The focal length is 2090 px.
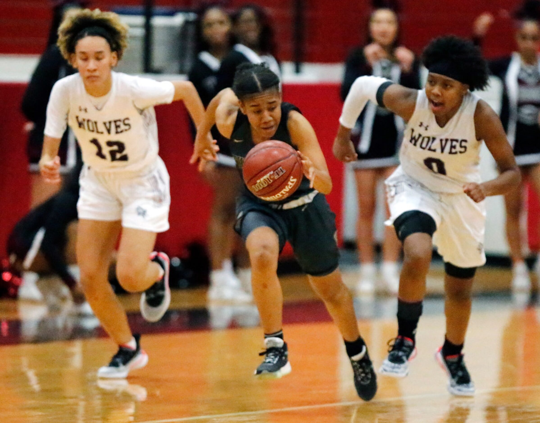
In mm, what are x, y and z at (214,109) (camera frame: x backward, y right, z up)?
(-11344, -301, 554)

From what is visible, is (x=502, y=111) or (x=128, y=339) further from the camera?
(x=502, y=111)

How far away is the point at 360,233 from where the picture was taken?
18.3 m

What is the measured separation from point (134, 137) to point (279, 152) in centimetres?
220

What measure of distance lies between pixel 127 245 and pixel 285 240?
61.8 inches

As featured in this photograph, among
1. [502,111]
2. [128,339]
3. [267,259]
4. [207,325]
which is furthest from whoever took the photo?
[502,111]

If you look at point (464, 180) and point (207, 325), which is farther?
point (207, 325)

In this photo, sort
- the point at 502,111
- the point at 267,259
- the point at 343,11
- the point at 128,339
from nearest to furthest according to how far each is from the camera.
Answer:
the point at 267,259 → the point at 128,339 → the point at 502,111 → the point at 343,11

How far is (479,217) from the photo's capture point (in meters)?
11.4

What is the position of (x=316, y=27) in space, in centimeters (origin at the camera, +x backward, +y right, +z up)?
(-2395, 53, 211)

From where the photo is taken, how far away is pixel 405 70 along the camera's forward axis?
17.7 meters

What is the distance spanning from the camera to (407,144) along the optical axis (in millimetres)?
11539

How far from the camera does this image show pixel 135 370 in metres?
12.6

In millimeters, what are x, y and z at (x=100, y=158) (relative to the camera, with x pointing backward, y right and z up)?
(-12000, -974, 305)

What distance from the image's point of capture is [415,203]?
11219 millimetres

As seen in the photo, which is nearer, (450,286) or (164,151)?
(450,286)

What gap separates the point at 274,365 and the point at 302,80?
10.7m

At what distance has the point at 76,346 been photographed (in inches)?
543

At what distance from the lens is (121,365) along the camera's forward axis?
12.1 m

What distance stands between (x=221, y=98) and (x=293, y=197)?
2.96 ft

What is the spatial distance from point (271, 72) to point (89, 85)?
59.0 inches

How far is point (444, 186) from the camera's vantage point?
11.4 m

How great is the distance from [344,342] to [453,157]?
115cm
